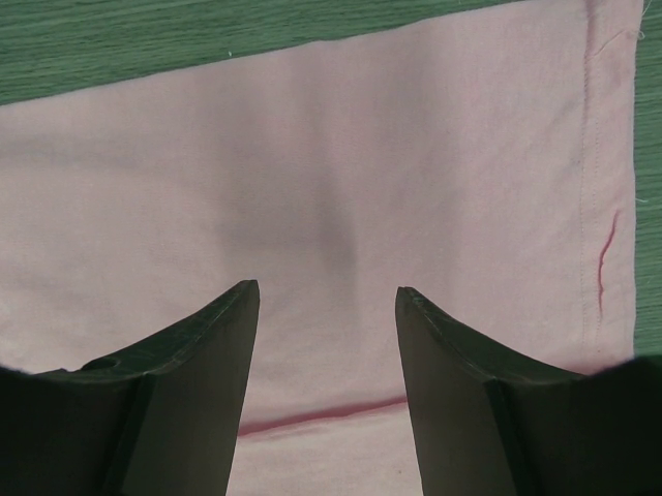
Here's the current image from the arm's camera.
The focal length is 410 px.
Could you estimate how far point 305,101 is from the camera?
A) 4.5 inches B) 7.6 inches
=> B
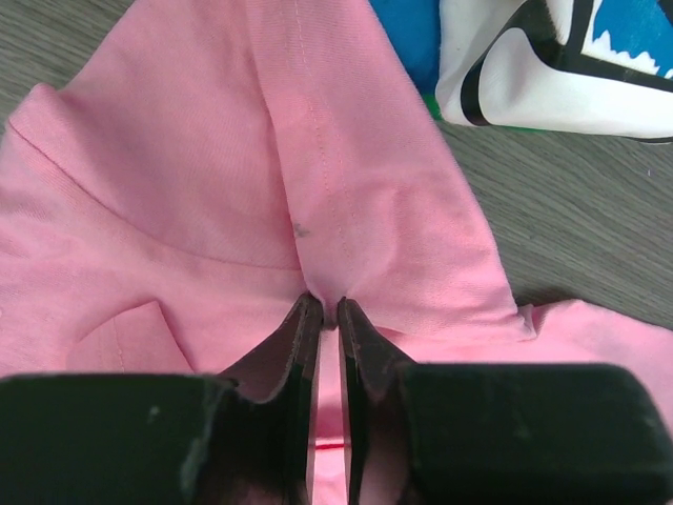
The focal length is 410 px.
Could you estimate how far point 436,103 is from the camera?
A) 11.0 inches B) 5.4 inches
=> B
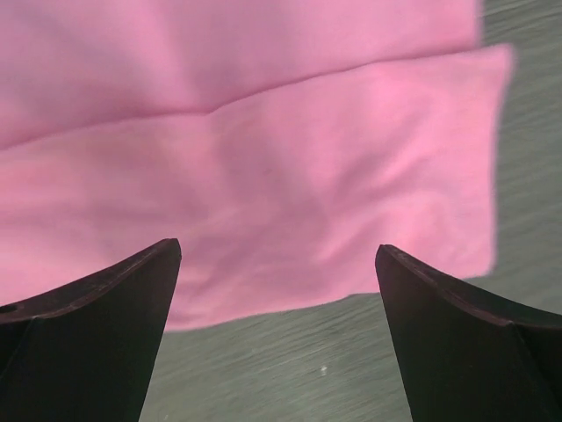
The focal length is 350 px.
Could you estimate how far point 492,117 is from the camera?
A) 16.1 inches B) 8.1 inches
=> B
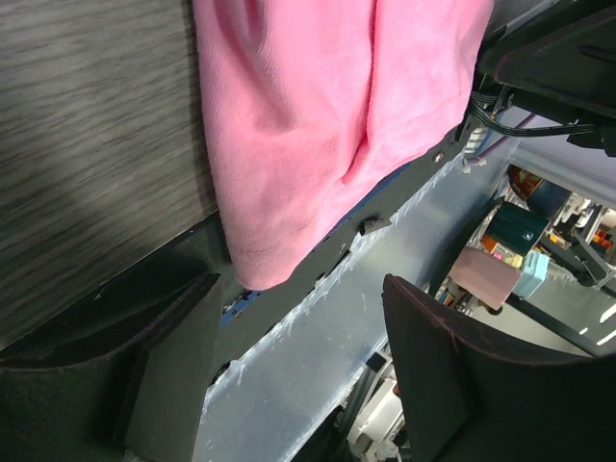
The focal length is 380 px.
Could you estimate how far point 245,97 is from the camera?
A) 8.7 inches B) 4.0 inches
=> B
